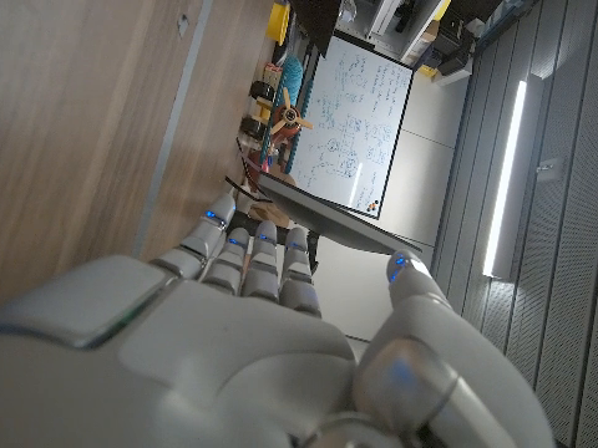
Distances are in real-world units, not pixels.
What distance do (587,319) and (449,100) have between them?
6.312ft

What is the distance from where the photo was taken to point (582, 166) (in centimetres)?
130.5

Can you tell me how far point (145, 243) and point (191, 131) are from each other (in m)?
0.121

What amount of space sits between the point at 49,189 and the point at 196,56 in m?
0.187

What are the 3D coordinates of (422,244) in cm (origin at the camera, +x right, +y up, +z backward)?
(110.5, -17.1, -236.7)

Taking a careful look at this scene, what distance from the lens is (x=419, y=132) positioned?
7.866 ft

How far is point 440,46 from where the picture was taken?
2.095 m

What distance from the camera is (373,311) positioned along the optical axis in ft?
7.541

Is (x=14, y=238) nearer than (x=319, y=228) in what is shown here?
Yes

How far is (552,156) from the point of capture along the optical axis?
1.478 metres

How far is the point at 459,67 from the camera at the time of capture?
7.101ft

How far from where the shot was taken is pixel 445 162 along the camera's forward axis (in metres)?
2.411

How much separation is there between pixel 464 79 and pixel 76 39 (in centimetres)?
302.9

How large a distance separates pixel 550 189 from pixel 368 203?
109.0cm

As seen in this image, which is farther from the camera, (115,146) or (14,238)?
(115,146)

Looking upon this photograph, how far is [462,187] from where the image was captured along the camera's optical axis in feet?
7.223

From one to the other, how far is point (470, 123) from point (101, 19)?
2.750m

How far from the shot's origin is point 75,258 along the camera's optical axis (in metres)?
0.177

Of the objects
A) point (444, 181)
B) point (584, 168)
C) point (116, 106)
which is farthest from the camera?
point (444, 181)

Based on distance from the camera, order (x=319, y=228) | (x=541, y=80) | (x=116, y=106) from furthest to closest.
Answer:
(x=541, y=80)
(x=319, y=228)
(x=116, y=106)

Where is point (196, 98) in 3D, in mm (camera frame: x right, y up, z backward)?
(-106, 121, -301)

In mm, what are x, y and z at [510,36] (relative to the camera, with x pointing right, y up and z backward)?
(1640, 1338, -2058)

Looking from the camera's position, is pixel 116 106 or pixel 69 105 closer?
pixel 69 105
